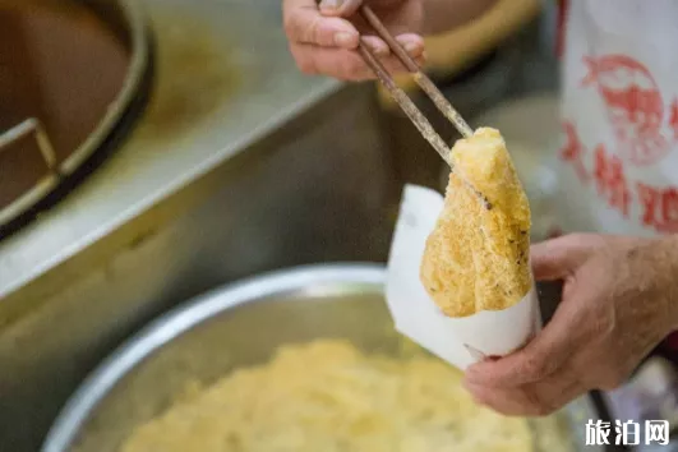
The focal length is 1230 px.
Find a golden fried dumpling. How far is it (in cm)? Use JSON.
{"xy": [479, 233], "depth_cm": 67.7}
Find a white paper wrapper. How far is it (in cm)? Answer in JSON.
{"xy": [425, 310], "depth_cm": 76.0}
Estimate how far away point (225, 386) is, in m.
0.96
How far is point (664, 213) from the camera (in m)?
0.92
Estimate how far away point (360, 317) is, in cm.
97.5
